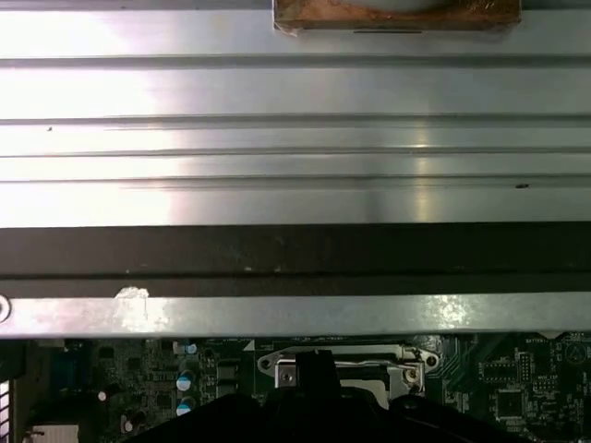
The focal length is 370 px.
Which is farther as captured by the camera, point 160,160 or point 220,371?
point 160,160

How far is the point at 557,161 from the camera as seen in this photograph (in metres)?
0.241

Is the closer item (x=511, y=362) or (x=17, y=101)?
(x=511, y=362)

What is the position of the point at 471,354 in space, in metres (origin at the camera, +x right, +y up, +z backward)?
(0.102, -0.074, -0.208)

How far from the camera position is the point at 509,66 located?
24.0 centimetres

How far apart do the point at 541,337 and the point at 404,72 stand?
181 millimetres

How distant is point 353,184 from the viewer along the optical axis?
0.788ft

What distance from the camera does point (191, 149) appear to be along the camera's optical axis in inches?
9.36

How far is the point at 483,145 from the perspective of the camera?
9.47 inches

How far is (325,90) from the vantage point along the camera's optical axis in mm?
238

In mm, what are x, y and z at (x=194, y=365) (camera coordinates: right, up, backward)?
(-56, -79, -206)

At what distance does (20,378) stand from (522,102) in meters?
0.329

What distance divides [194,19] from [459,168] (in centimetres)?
19.9

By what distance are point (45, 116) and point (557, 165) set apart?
1.106ft

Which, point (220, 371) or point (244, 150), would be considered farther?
point (244, 150)

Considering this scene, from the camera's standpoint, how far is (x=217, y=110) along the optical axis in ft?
0.778

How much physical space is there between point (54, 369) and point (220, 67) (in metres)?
0.203

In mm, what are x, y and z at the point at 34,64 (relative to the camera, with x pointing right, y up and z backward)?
(-168, 105, -236)

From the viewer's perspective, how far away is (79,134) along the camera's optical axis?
23.5 cm

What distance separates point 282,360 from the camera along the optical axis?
8.05 inches

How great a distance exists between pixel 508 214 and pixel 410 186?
6.7cm
